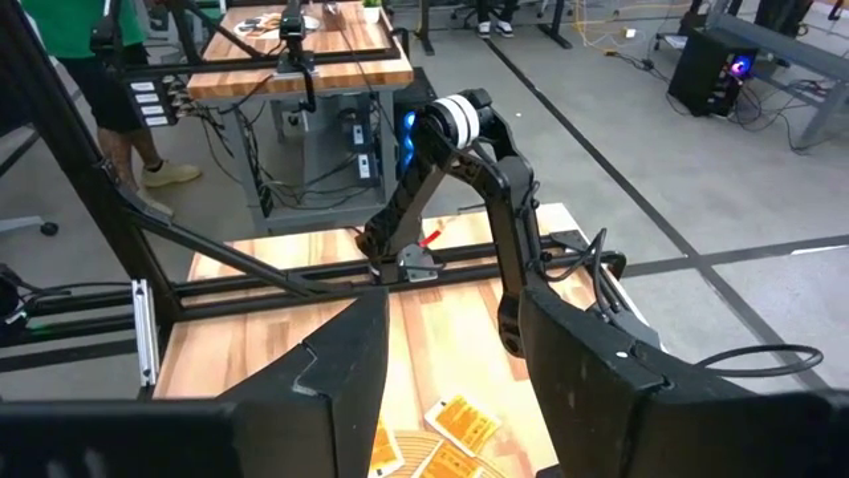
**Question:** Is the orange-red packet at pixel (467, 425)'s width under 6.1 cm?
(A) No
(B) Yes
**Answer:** (A) No

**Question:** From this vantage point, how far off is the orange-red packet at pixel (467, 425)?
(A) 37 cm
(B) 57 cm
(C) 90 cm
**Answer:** (B) 57 cm

